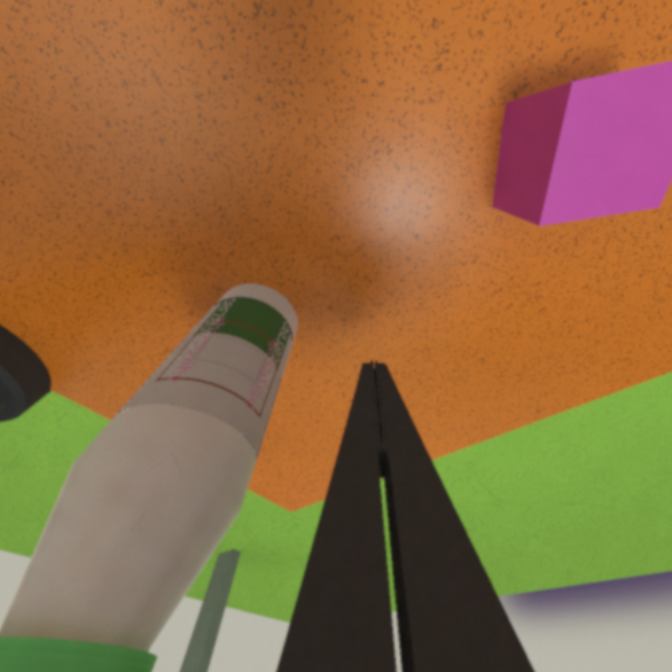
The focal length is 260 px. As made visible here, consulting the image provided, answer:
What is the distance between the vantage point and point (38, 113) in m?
0.104

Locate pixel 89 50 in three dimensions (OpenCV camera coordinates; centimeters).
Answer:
(-8.4, -9.8, 9.2)

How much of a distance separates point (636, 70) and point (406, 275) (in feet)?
0.289

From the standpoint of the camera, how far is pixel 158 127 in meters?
0.104

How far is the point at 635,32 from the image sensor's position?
0.080m

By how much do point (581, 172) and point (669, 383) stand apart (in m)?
1.767

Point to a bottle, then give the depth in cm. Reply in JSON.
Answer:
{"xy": [141, 516], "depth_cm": 5.8}

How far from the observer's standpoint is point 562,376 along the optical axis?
16.5cm

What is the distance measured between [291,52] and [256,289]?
0.295 ft

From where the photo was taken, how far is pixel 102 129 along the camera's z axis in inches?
4.14

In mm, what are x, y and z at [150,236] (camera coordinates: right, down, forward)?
(-87, -48, 128)

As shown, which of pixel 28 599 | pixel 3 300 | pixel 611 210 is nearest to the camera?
pixel 28 599

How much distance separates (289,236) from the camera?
0.408ft

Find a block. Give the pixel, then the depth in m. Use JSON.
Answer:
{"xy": [601, 141], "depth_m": 0.069}

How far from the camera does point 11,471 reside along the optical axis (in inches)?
71.66

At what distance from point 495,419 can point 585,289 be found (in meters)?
0.106

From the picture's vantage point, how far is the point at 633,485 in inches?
63.03

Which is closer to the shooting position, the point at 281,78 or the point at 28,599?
the point at 28,599

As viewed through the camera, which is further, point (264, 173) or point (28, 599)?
point (264, 173)
